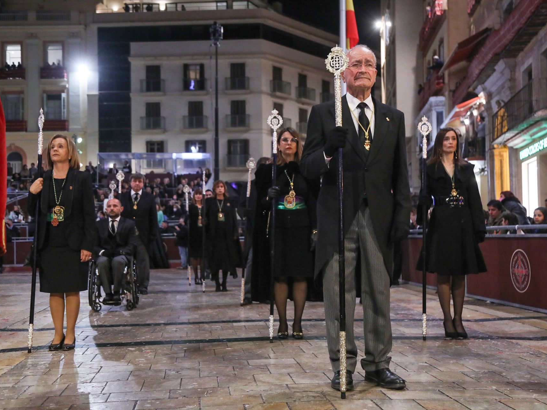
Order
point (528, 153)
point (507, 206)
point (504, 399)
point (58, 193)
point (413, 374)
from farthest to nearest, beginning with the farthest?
point (528, 153)
point (507, 206)
point (58, 193)
point (413, 374)
point (504, 399)

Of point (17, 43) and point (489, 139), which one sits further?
point (17, 43)

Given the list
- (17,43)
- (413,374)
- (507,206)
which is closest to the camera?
(413,374)

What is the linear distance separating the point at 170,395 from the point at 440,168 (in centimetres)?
399

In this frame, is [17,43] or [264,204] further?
[17,43]

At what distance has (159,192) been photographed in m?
33.6

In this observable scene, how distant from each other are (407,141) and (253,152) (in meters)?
11.3

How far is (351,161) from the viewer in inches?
185

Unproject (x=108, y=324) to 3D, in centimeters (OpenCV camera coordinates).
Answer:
(-201, 145, 848)

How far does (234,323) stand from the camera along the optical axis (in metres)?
8.19

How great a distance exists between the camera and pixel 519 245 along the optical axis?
388 inches

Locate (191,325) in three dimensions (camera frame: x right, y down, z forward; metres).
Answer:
(-0.94, 1.39, 8.02)

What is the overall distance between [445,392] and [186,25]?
48.9 m

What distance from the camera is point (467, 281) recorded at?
466 inches

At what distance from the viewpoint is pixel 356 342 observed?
6523mm

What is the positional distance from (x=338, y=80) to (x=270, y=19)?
1887 inches

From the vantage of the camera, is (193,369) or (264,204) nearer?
(193,369)

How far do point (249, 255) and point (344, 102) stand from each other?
19.0 feet

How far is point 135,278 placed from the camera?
10.4 meters

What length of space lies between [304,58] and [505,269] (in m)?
45.0

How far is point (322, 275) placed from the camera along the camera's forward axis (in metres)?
4.86

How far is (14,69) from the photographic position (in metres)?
49.3

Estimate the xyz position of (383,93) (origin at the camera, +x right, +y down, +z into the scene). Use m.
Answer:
(8.52, -8.66, 53.84)
